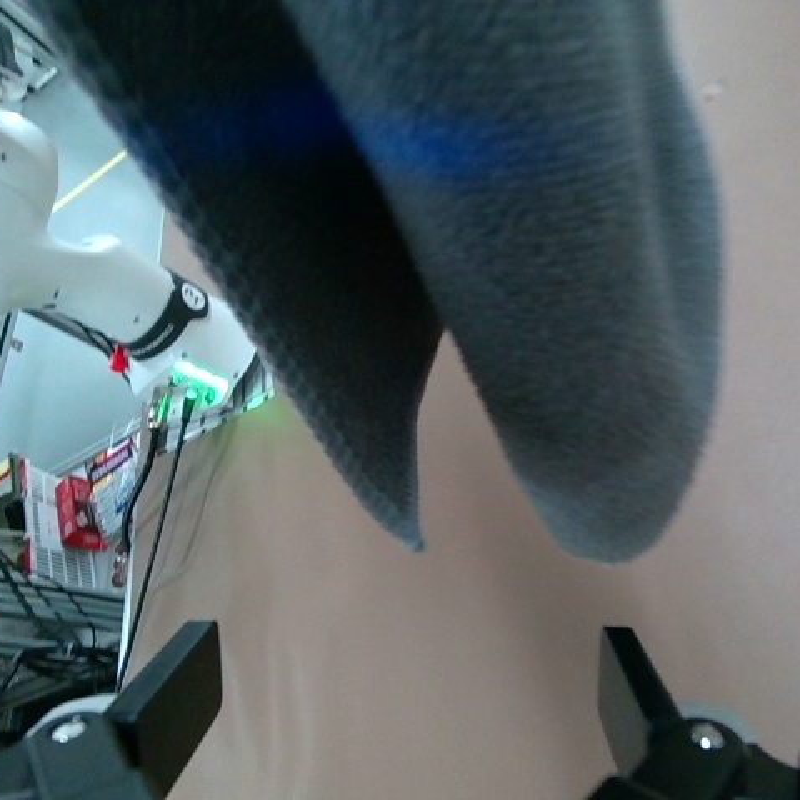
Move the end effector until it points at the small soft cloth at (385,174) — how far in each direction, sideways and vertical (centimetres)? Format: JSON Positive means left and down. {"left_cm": 0.2, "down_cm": -10.5}
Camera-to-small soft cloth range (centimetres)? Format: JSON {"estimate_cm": 11.3}
